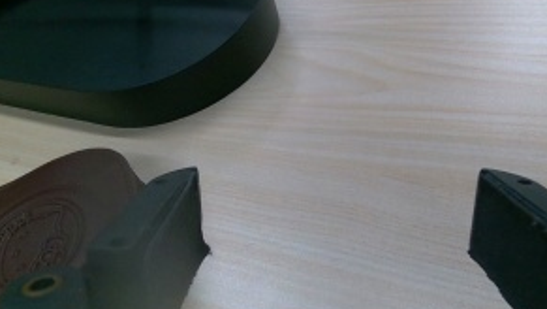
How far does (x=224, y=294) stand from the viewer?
16.7 centimetres

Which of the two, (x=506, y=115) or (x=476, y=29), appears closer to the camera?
(x=506, y=115)

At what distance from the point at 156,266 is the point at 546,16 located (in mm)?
244

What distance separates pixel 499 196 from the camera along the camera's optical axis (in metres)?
0.084

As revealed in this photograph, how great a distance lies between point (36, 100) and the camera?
26.2cm

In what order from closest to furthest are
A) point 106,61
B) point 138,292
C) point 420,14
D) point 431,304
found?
point 138,292 → point 431,304 → point 420,14 → point 106,61

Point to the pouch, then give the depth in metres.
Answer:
[23,225], 0.181 metres

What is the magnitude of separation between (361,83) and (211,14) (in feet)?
0.434

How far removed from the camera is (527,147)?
17.2 centimetres

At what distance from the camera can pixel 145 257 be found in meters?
0.069

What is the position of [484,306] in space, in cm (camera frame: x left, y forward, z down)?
(-7.5, 13.9, 5.4)

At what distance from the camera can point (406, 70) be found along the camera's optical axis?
0.219 meters

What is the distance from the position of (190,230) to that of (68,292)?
34mm

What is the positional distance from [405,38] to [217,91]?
0.369ft

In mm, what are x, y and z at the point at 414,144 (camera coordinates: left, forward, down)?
(-67, 189, -5)

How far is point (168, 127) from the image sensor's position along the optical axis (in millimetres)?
237

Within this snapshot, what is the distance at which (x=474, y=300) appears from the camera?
0.461 ft
